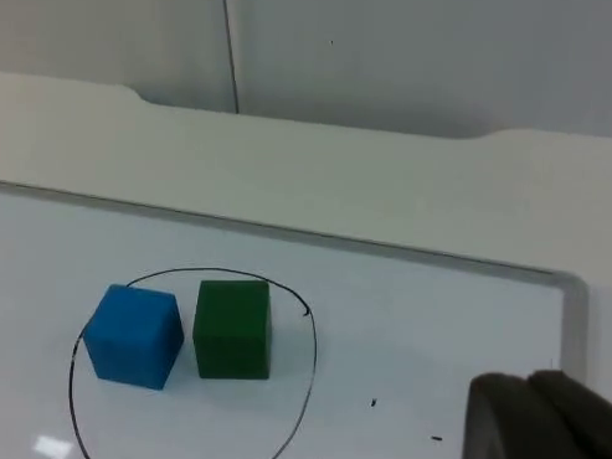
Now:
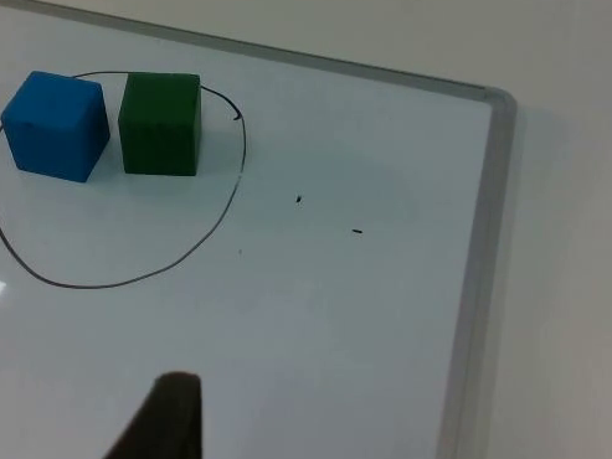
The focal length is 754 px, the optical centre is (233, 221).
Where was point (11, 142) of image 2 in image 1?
[91, 351]
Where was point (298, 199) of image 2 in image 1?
[373, 402]
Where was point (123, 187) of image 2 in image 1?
[198, 394]
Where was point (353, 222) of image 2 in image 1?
[429, 428]
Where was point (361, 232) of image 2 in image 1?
[441, 439]
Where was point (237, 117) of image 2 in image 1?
[306, 313]
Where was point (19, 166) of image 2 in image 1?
[99, 375]
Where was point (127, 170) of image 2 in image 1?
[202, 375]
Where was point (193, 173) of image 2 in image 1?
[266, 376]
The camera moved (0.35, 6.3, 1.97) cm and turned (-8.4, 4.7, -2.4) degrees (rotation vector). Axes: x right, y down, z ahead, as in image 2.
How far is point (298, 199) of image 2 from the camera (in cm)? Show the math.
Match in image 1: (373, 402)
Lens distortion: small
Without the rotation = (373, 402) rotated by (8.4, -4.7, 2.4) degrees = (302, 291)
Disparity in y = 291 - 199 = 92 px
Pixels from centre = 291 - 221 = 70 px
Depth = (focal length * move down - pixels from centre * move ahead) / disparity = (754 * 6.3 - 70 * 1.97) / 92 = (4750.2 - 137.9) / 92 = 4612.3 / 92 = 50.1 cm
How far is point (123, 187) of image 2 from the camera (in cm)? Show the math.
Match in image 1: (198, 394)
Lens distortion: small
Without the rotation = (198, 394) rotated by (8.4, -4.7, 2.4) degrees = (132, 279)
Disparity in y = 279 - 187 = 92 px
Pixels from centre = 279 - 221 = 58 px
Depth = (focal length * move down - pixels from centre * move ahead) / disparity = (754 * 6.3 - 58 * 1.97) / 92 = (4750.2 - 114.26) / 92 = 4635.94 / 92 = 50.4 cm
